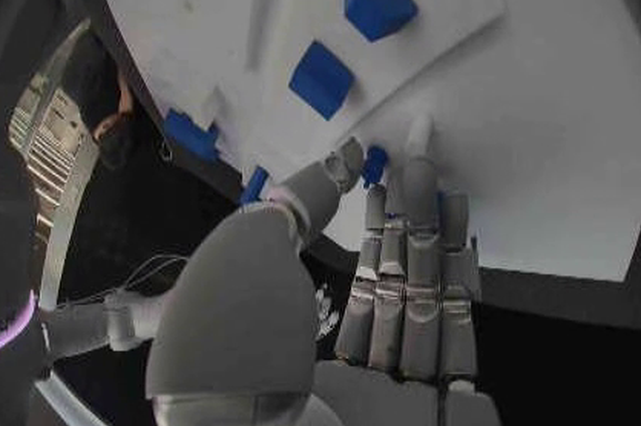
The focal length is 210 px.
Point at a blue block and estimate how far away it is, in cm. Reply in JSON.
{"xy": [319, 78], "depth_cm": 6.9}
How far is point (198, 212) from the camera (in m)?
1.11
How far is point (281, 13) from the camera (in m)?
0.07
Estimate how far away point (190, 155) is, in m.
0.43
